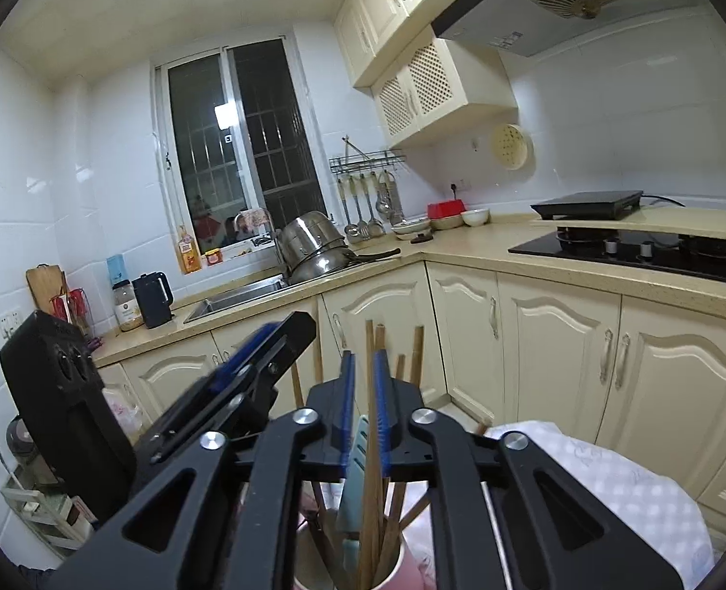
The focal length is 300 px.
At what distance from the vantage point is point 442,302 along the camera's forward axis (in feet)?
3.868

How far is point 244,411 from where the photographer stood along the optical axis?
3.54 inches

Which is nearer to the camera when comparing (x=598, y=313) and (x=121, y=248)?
(x=598, y=313)

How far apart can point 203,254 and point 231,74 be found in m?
1.148

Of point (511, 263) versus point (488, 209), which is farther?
point (488, 209)

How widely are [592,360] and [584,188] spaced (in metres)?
0.767

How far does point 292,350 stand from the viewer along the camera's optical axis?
13.3cm

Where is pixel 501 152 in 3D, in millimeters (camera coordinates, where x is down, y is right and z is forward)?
(-687, 677, 1220)

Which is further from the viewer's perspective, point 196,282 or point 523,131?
point 196,282

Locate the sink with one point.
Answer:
(236, 300)

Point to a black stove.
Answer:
(627, 249)

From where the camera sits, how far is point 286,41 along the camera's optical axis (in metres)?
1.365

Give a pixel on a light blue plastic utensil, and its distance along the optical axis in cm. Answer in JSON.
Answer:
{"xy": [355, 474], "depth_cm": 17.6}

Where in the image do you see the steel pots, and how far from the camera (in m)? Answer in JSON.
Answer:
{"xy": [313, 249], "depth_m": 1.286}

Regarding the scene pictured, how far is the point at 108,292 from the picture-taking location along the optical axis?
3.789 ft

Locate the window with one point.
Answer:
[241,146]

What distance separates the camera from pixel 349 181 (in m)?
1.629

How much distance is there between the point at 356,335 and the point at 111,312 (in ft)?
4.308

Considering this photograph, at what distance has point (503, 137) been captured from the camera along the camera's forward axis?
116.5cm

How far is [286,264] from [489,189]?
1.135 meters

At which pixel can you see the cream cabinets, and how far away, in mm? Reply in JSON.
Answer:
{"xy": [546, 324], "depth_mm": 686}

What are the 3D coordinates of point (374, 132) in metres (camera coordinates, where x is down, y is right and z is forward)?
(-0.984, 0.068, 1.620)

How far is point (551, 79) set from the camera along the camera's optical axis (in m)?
0.790
